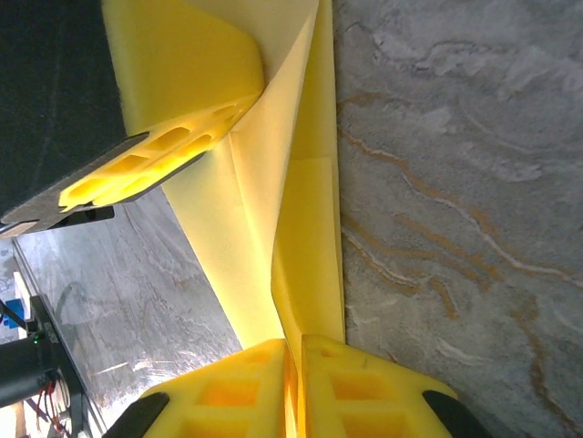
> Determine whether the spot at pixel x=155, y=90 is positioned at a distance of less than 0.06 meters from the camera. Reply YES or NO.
NO.
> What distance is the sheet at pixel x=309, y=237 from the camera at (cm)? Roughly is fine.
9 centimeters.
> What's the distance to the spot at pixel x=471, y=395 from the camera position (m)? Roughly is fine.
0.07 meters.
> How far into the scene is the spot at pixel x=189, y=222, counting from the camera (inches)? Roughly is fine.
5 inches.
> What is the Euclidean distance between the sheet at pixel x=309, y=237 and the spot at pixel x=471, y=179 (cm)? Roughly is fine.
4 centimeters.
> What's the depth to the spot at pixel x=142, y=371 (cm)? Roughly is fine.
20 centimeters.
